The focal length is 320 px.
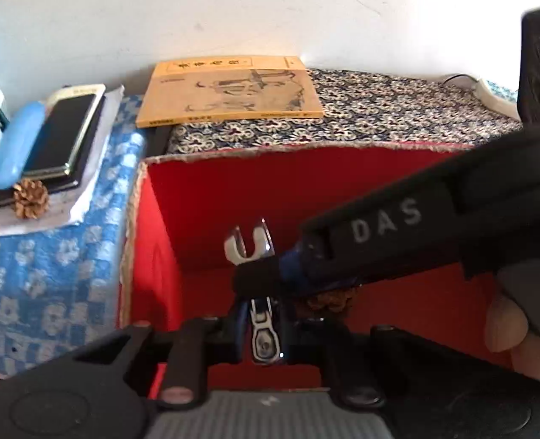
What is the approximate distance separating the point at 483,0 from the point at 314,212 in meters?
0.578

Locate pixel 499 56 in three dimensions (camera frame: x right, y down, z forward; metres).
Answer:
(0.491, -0.354, 0.477)

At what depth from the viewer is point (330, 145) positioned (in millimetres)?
175

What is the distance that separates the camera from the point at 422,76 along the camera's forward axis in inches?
20.93

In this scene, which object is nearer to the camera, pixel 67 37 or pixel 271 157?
pixel 271 157

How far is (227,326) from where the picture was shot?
97 mm

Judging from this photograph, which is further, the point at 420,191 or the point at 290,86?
the point at 290,86

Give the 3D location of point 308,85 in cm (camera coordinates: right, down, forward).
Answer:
(5.7, -20.1, 44.0)

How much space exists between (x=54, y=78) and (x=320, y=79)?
48.3cm

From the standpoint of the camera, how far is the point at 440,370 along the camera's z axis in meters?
0.064

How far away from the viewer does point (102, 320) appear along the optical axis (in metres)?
0.239

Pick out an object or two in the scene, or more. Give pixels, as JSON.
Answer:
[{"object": "wrench", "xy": [259, 244]}]

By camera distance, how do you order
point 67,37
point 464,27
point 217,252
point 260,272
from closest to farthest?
1. point 260,272
2. point 217,252
3. point 67,37
4. point 464,27

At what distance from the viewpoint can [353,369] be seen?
0.069 m

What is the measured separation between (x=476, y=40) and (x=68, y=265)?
760 mm

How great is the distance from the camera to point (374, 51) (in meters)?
0.492

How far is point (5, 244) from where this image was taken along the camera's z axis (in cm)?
27.6

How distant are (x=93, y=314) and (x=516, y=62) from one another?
0.871m
